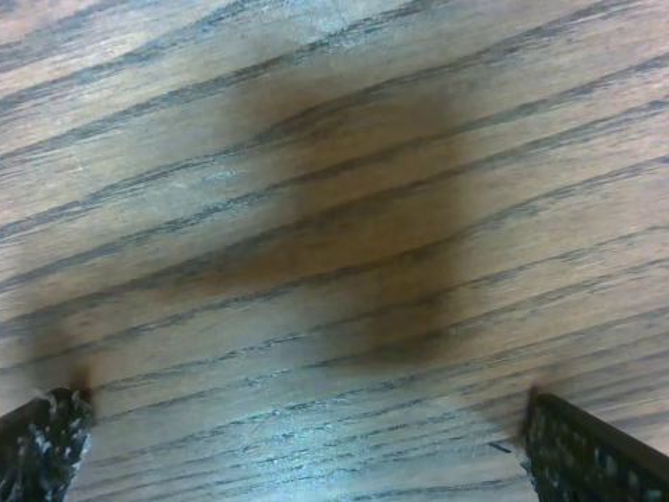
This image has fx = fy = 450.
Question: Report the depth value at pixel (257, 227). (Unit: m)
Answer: About 0.086 m

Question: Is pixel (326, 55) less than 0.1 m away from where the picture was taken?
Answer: Yep

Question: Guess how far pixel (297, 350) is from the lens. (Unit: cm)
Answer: About 9.4 cm

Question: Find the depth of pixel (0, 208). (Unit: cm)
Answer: About 8.3 cm

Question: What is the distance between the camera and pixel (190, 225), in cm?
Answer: About 8.6 cm

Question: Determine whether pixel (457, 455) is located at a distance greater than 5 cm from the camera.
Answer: Yep

